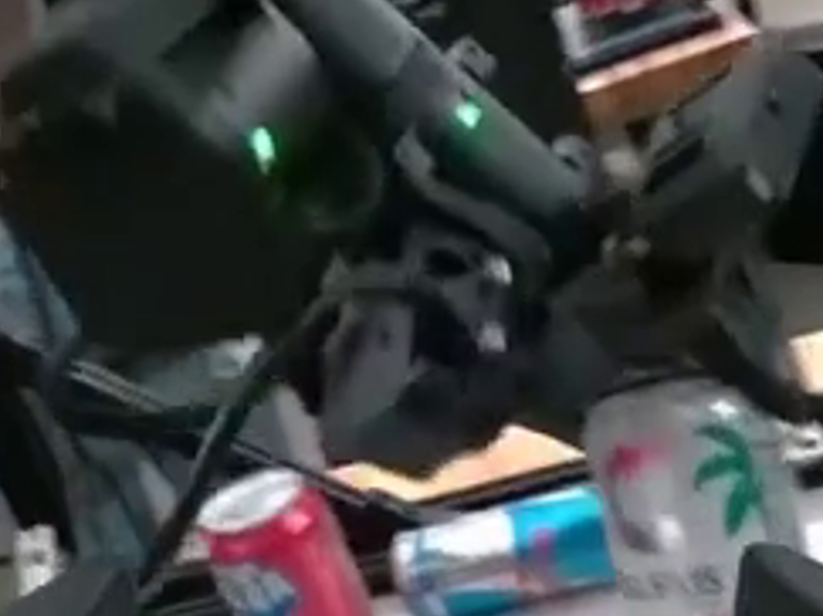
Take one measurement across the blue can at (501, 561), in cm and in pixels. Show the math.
Physical size ≈ 5.4 cm
Edge pixels: (488, 513), (515, 611)
Size in the image = sqrt((515 - 488)^2 + (611 - 513)^2) = 102 px
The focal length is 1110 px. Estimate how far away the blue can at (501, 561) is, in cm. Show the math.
Distance from the camera = focal length * physical size / size in the image = 1110 * 5.4 / 102 = 58.8 cm
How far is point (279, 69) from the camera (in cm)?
25.2
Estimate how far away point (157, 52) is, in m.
0.232
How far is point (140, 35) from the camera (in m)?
0.234
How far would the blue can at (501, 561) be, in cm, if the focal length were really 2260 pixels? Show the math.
Distance from the camera = focal length * physical size / size in the image = 2260 * 5.4 / 102 = 119.6 cm
